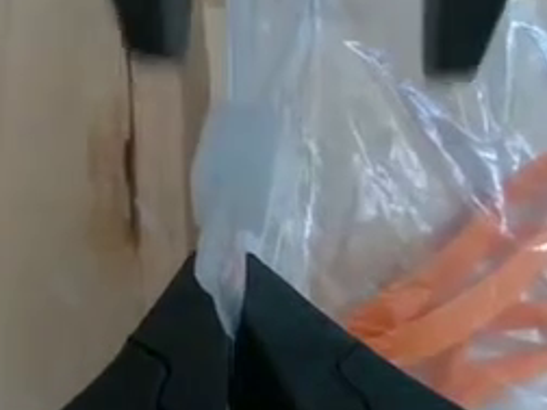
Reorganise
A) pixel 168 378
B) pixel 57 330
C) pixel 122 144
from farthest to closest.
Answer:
pixel 122 144
pixel 57 330
pixel 168 378

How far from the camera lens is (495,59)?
0.612ft

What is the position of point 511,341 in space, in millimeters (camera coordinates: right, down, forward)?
(44, 26, 144)

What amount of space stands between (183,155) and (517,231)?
0.073 metres

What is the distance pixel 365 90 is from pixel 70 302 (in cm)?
8.5

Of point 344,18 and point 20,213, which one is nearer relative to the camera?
point 20,213

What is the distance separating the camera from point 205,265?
0.099m

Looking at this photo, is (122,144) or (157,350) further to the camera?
(122,144)

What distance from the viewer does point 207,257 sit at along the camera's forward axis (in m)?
0.103

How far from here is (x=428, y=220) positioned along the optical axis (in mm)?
153

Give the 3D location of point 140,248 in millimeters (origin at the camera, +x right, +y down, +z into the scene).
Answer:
(-25, 8, 128)

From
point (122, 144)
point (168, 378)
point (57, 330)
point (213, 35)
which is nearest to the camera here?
point (168, 378)

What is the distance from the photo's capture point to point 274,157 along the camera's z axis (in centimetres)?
14.9

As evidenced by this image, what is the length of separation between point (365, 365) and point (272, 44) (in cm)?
10.8

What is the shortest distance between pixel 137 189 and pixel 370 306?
0.049m

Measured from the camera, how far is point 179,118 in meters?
0.146

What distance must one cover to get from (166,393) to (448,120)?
0.122 m

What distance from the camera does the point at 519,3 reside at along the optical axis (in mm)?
205

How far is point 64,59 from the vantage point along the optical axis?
0.473 ft

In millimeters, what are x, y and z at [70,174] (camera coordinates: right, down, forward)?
(-39, -6, 131)

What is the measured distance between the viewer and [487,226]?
0.513 ft

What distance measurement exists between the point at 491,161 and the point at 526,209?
0.013 metres

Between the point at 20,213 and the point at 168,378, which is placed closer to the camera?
the point at 168,378
